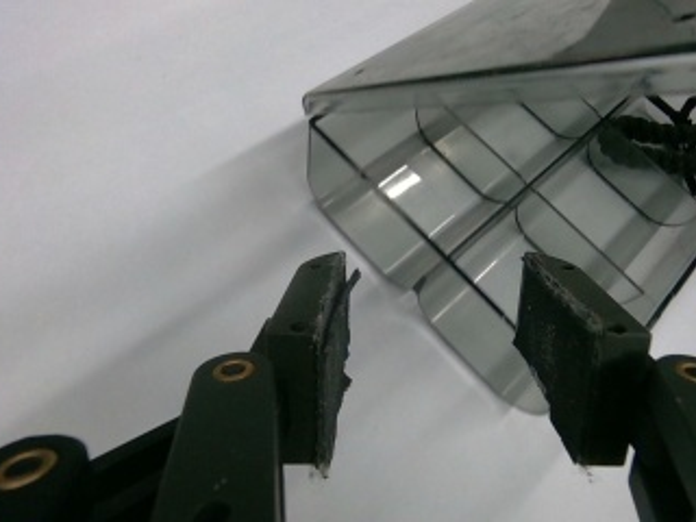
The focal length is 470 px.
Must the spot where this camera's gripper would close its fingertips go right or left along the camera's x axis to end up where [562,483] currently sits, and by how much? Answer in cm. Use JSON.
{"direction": "right", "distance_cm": 5.6}

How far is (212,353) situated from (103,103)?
114 mm

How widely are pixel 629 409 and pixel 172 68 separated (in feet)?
0.709

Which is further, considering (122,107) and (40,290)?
(122,107)

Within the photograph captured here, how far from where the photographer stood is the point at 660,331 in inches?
7.46

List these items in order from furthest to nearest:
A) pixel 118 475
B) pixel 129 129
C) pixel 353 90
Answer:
pixel 129 129 → pixel 353 90 → pixel 118 475

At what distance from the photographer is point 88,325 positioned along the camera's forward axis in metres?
0.165

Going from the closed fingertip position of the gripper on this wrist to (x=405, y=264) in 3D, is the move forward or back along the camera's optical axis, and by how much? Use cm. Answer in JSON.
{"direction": "forward", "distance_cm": 7.4}

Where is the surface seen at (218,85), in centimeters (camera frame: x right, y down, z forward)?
(-5.5, -7.6, 21.1)

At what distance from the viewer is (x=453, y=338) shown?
17.4cm

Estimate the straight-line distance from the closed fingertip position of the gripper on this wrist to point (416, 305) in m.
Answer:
0.070

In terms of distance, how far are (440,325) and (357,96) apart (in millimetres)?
86

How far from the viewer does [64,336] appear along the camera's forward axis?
0.535ft

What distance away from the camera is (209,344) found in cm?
16.7

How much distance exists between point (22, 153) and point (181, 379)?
0.348 feet

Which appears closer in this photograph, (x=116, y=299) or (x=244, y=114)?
(x=116, y=299)

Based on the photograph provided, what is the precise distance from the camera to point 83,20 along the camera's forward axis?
21.6cm

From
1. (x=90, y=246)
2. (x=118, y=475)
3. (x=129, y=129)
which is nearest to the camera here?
(x=118, y=475)

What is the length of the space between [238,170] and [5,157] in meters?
0.082

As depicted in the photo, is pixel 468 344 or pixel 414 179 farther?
pixel 414 179

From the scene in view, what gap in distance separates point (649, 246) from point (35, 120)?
0.861ft

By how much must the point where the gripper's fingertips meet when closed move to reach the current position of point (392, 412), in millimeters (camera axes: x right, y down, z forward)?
(-5, 45, 53)

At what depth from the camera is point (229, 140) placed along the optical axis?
0.657 ft

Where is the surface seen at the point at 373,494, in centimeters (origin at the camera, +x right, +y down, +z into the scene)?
(0.8, 7.7, 15.4)

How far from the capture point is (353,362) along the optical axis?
0.170 metres

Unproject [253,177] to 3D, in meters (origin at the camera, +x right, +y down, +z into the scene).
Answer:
(-0.037, -0.034, 0.195)

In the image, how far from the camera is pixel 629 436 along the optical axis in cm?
5.8
